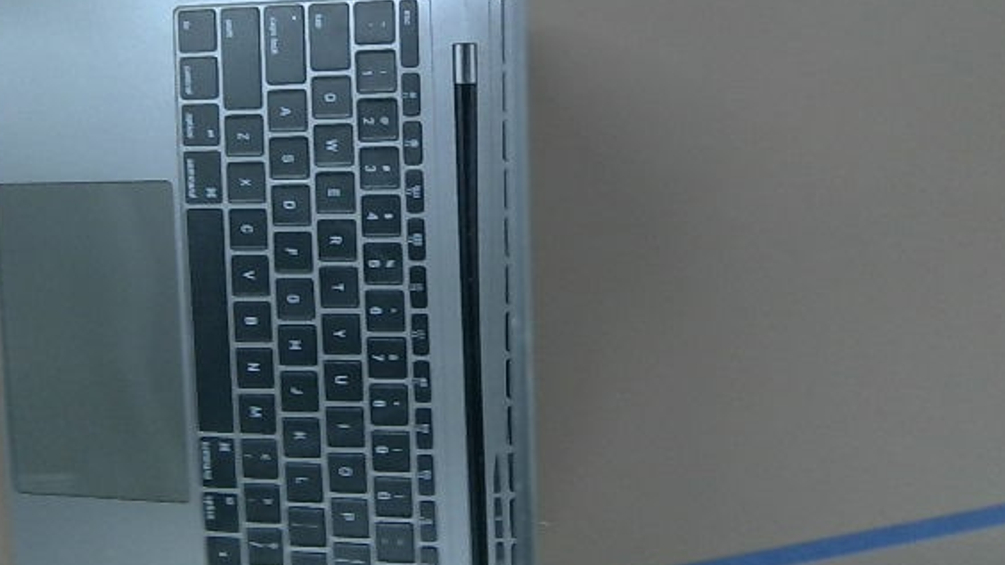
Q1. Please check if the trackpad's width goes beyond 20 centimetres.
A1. no

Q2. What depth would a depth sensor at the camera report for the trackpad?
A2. 35.2 centimetres

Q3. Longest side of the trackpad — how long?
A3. 13.7 centimetres

